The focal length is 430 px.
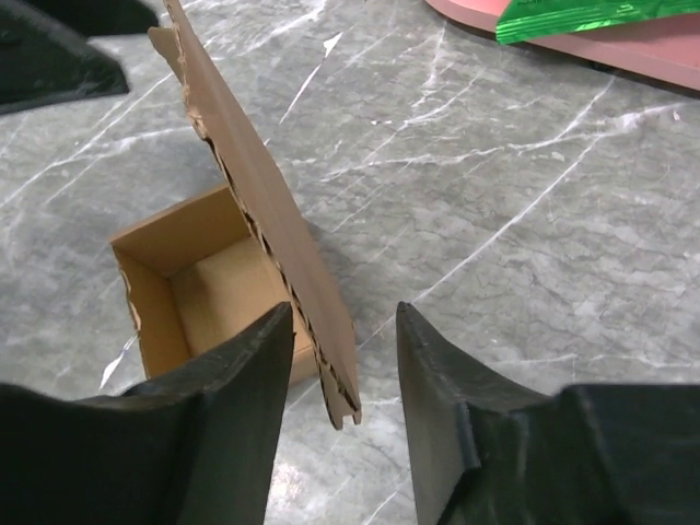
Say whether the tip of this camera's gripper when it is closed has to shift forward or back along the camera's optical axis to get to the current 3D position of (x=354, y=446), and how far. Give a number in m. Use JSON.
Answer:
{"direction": "forward", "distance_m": 0.100}

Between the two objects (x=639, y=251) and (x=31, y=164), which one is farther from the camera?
(x=31, y=164)

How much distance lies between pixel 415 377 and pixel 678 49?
30.9 cm

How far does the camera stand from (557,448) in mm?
35

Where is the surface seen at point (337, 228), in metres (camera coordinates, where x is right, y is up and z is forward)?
(-0.014, 0.022, 0.298)

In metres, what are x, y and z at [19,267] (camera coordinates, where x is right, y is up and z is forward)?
(-0.260, -0.006, 0.327)

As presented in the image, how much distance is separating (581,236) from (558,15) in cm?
14.2

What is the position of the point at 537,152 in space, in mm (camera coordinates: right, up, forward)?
(124, 74, 295)

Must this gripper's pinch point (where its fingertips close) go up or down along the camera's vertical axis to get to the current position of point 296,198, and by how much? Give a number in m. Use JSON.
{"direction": "up", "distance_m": 0.063}

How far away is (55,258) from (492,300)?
1.052ft

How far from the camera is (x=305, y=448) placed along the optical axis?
9.94 inches

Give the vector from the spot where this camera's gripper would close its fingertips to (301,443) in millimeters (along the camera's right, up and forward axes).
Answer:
(-28, -90, 105)

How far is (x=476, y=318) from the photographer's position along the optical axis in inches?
10.38

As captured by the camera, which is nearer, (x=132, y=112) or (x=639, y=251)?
(x=639, y=251)

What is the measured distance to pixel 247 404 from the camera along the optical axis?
8.9 centimetres

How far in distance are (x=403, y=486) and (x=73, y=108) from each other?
1.320ft

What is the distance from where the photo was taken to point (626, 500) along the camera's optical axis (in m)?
0.029

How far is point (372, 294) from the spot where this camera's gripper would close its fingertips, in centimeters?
13.0

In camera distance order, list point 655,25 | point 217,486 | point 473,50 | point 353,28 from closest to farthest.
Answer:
point 217,486 → point 655,25 → point 473,50 → point 353,28

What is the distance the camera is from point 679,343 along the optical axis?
24.2cm

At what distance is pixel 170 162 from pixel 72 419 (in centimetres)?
33.5

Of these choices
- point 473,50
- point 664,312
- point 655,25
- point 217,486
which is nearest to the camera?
point 217,486

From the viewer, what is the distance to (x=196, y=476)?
6.3cm

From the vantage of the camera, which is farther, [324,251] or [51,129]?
[51,129]

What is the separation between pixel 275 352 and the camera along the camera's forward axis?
0.114m

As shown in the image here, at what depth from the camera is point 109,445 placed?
47 mm

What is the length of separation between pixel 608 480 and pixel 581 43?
33.6 cm
